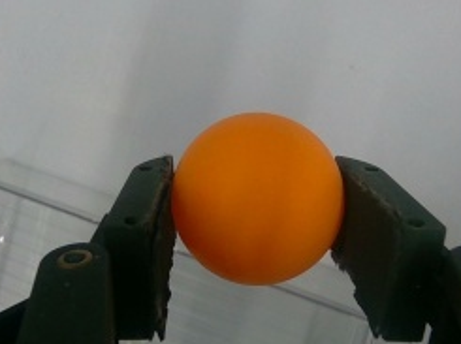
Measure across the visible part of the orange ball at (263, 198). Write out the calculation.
Physical size: about 3.2 cm
Opposite edges: (172, 198), (341, 198)
Size in pixels = 341 - 172 = 169 px
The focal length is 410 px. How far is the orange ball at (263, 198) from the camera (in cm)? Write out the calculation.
Distance from the camera = focal length * physical size / size in pixels = 410 * 3.2 / 169 = 7.8 cm
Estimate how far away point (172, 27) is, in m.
0.241
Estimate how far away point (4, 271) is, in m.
0.267
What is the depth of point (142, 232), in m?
0.064
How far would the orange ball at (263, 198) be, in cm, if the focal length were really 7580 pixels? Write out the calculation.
Distance from the camera = focal length * physical size / size in pixels = 7580 * 3.2 / 169 = 143.5 cm
